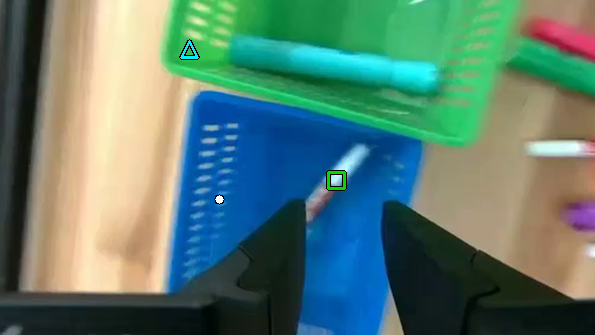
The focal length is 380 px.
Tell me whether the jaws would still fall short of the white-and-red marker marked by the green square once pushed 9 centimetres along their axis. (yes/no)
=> Yes.
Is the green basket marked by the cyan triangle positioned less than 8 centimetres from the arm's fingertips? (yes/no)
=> No.
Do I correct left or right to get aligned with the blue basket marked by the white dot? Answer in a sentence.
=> In the photo, the blue basket marked by the white dot is found to the left of the gripper.
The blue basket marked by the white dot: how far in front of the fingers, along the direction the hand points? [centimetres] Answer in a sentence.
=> Only counting the approach direction, the blue basket marked by the white dot is forward of the fingertip plane by 11.0 centimetres.
